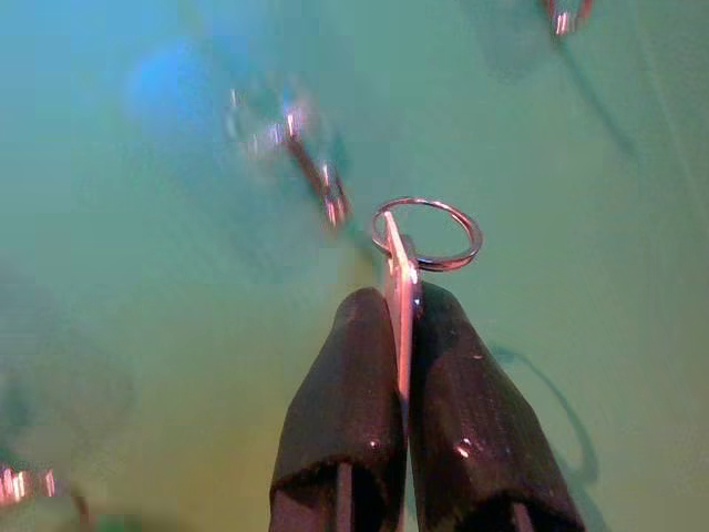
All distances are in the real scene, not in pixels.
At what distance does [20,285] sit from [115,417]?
3.5 cm

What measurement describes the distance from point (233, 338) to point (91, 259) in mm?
36

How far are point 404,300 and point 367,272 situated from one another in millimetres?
37

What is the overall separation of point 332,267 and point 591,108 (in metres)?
0.10

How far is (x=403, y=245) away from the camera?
88 millimetres

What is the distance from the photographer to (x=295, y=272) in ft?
0.37

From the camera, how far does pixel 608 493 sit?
143 mm

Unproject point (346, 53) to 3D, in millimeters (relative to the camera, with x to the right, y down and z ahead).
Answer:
(-3, -55, 116)

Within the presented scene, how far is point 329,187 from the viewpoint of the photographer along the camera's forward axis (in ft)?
0.38

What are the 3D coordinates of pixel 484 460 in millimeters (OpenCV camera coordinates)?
(17, 25, 58)

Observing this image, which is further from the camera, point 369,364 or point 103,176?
point 103,176

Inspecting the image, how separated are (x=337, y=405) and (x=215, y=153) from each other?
0.235 feet

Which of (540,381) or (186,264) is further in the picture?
(540,381)

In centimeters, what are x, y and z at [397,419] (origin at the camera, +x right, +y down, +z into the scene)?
(0.6, 2.2, 6.5)

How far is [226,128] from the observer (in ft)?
0.36

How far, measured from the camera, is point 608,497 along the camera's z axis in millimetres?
144

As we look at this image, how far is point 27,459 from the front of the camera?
0.310 feet

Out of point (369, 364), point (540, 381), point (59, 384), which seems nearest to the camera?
point (369, 364)

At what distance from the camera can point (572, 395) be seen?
0.14 m

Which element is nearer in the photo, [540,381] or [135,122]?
[135,122]

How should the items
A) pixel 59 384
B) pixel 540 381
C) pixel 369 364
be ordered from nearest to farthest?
pixel 369 364, pixel 59 384, pixel 540 381

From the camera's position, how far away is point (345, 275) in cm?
11.6
